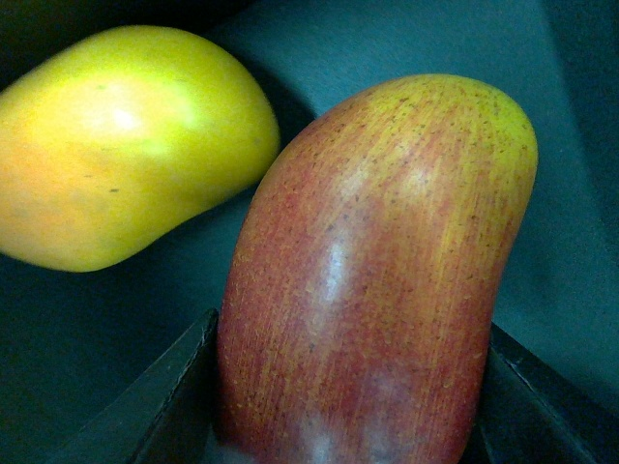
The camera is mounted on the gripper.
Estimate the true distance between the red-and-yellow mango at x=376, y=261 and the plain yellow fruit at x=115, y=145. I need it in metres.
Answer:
0.064
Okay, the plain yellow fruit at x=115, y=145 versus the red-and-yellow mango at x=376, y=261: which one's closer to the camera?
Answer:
red-and-yellow mango
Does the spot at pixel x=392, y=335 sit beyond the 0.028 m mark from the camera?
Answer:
yep
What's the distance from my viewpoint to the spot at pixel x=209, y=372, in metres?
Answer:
0.084
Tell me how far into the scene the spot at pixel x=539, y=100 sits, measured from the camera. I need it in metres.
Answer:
0.112
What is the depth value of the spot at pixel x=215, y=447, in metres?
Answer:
0.083
